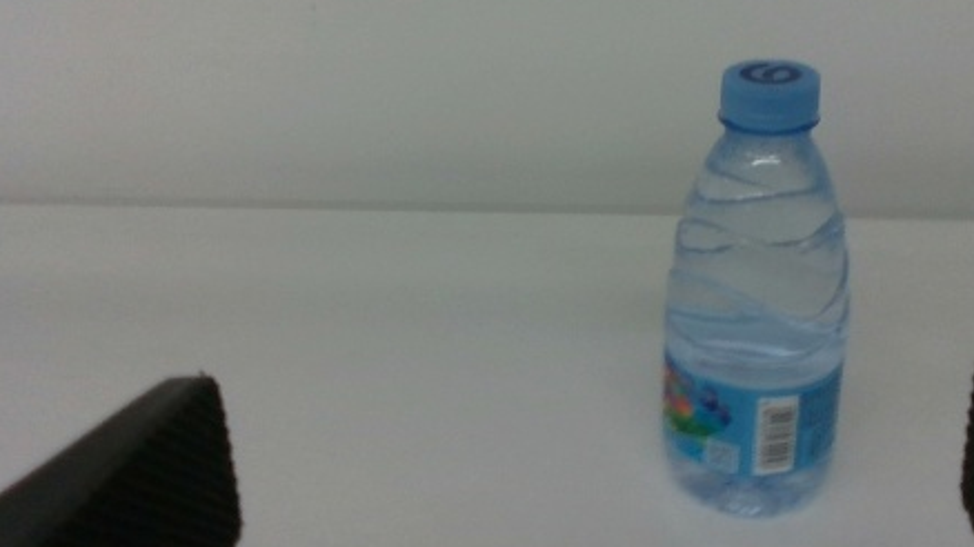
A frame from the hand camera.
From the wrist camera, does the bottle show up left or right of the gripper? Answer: right
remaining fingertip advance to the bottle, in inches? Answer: 8.0 in
